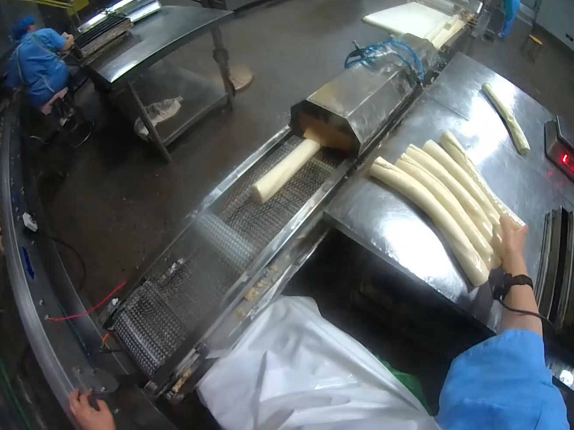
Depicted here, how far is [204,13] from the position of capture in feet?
3.96

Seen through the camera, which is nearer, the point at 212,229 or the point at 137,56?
the point at 212,229

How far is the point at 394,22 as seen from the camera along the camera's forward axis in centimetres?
98.7

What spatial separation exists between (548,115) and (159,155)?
2.37 m

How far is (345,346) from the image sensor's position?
1.673 feet

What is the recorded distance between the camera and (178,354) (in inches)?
18.09

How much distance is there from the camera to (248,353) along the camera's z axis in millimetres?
624

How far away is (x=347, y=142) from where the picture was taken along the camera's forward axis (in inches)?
24.41

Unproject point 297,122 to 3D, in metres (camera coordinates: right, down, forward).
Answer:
(0.026, -0.245, 0.681)

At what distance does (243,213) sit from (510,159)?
0.85 metres

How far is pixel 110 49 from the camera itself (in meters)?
1.06

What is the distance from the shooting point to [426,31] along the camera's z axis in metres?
0.98

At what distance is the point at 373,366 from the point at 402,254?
50.0 cm

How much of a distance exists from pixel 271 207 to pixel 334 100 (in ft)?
0.97

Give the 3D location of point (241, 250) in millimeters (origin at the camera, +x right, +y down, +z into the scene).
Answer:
(-95, 74, 557)

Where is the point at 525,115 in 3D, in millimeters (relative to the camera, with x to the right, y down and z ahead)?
(1025, -431, 752)

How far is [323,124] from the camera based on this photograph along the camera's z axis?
631 mm

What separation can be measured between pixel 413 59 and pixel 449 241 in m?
0.62

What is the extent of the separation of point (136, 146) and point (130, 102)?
0.44m
